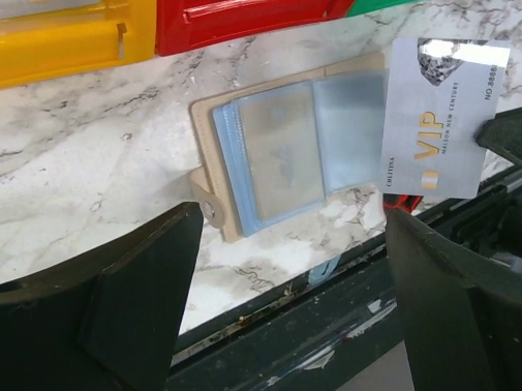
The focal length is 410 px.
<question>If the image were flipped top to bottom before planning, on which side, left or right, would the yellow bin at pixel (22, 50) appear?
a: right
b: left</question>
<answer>b: left</answer>
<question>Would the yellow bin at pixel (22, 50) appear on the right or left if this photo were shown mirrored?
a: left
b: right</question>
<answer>b: right</answer>
